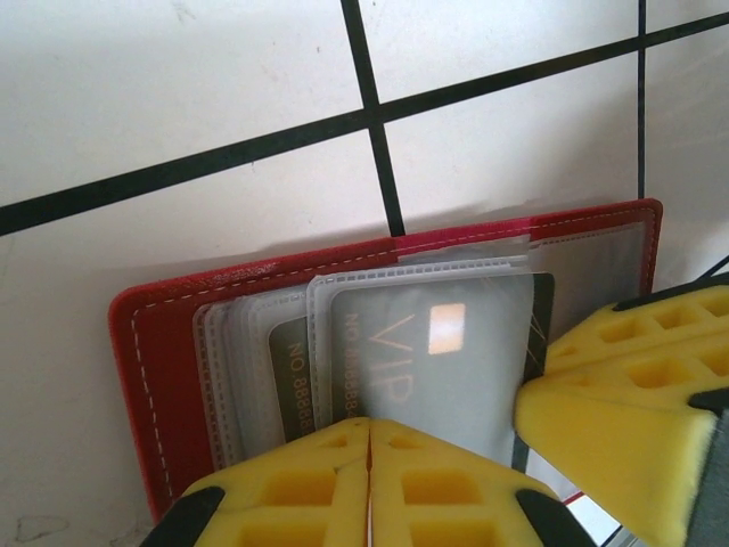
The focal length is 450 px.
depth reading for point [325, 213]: 4 inches
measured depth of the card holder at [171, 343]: 3 inches
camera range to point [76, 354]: 3 inches
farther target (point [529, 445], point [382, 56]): point [529, 445]
